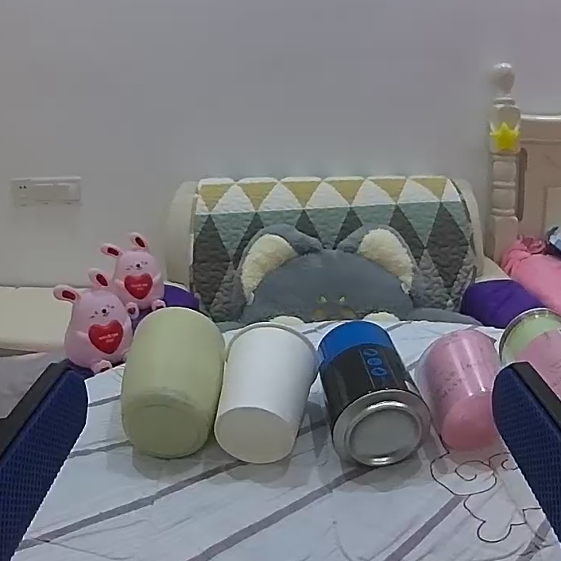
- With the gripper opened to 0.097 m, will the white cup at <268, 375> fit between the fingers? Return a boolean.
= True
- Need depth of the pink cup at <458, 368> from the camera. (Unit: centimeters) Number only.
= 30.6
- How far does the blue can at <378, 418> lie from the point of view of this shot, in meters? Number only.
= 0.279
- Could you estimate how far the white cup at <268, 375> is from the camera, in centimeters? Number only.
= 31.3
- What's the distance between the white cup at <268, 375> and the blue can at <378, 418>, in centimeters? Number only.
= 7.8
